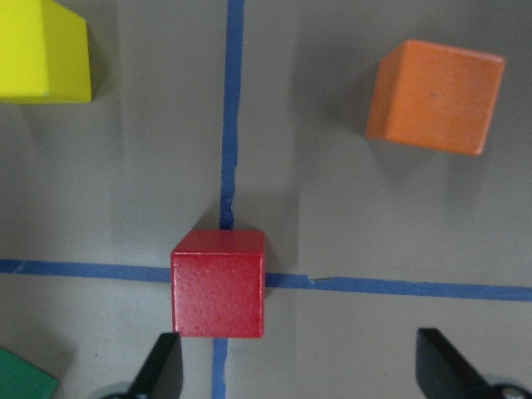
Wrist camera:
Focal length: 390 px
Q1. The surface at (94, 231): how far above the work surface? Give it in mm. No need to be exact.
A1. Approximately 0 millimeters.

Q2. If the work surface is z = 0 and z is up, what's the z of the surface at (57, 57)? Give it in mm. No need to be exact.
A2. Approximately 40 millimeters.

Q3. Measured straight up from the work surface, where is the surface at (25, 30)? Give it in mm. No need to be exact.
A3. Approximately 50 millimeters.

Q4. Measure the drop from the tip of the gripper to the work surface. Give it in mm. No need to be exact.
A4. Approximately 93 millimeters.

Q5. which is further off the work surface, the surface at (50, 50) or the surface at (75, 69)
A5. The surface at (50, 50).

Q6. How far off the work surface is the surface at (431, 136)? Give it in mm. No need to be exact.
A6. Approximately 49 millimeters.

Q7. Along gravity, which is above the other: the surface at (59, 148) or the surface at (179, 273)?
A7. The surface at (179, 273).

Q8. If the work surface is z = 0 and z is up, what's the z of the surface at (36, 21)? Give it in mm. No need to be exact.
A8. Approximately 50 millimeters.

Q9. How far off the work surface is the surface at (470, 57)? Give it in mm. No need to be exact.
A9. Approximately 48 millimeters.

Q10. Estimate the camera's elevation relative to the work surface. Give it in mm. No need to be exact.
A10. Approximately 241 millimeters.

